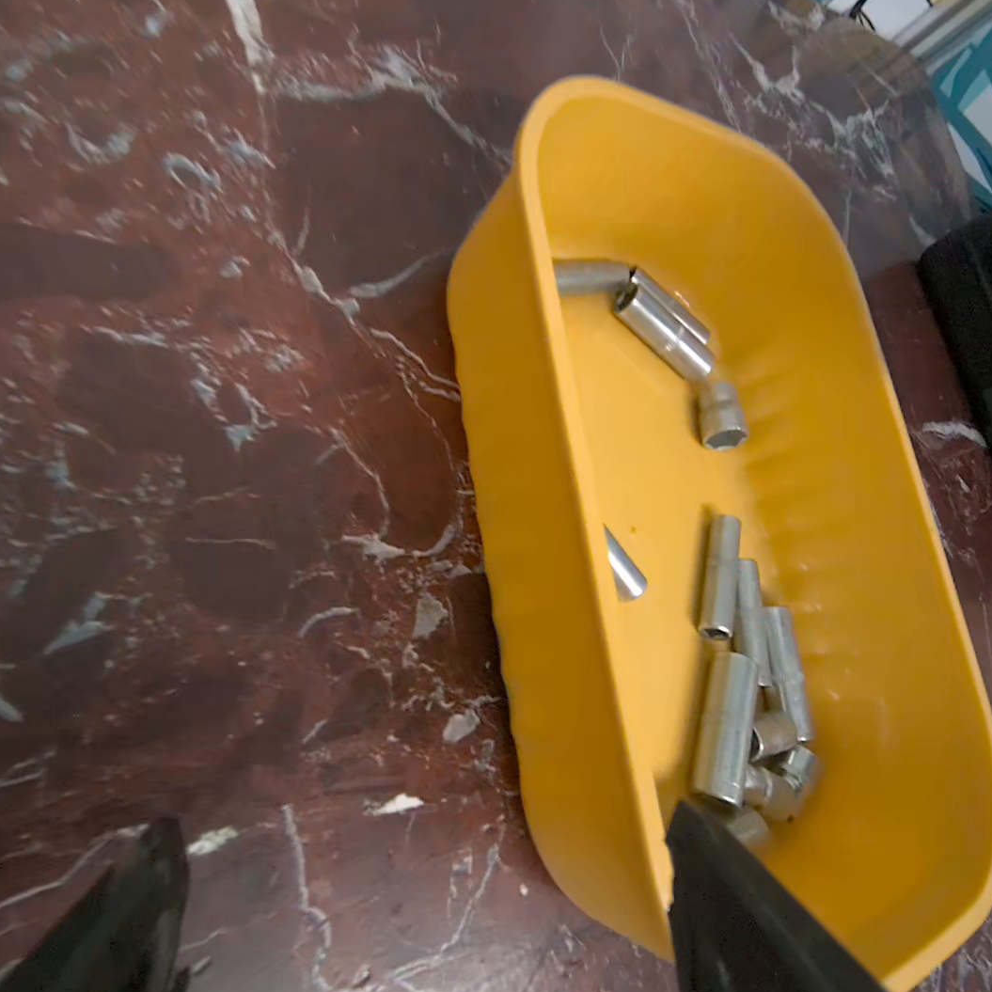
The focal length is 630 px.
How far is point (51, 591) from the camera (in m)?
0.148
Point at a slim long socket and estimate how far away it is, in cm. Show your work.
Pixel: (725, 527)
Opposite edges: (716, 641), (722, 516)
Span in pixels = √((722 - 716)² + (641 - 516)²) = 125 px
True span ≈ 4.7 cm
Distance = focal length × true span / span in pixels = 630 × 4.7 / 125 = 23.7 cm
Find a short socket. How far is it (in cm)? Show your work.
Pixel: (718, 405)
Opposite edges: (716, 381), (725, 449)
Span in pixels = √((725 - 716)² + (449 - 381)²) = 69 px
True span ≈ 2.8 cm
Distance = focal length × true span / span in pixels = 630 × 2.8 / 69 = 25.6 cm
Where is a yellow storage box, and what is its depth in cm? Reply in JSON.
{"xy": [631, 182], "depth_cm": 23.6}
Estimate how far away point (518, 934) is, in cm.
18.2
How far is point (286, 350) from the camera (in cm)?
19.4
